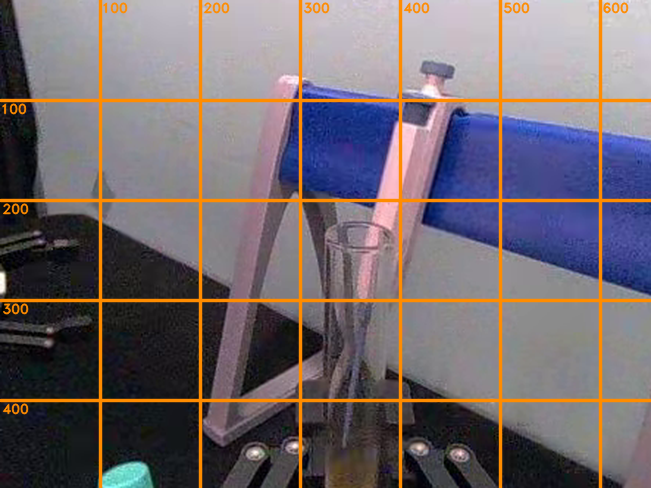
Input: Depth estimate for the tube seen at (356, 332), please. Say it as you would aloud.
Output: five inches
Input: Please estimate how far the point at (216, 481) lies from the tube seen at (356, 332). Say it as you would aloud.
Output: thirteen inches
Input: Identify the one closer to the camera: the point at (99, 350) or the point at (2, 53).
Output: the point at (99, 350)
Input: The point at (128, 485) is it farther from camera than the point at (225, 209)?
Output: no
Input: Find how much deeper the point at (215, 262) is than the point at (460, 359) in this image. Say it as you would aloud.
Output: eight inches
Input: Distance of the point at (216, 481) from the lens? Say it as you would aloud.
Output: sixteen inches
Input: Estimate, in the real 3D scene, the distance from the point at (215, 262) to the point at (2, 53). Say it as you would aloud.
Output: twenty-one inches
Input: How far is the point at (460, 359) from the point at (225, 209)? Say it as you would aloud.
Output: thirteen inches
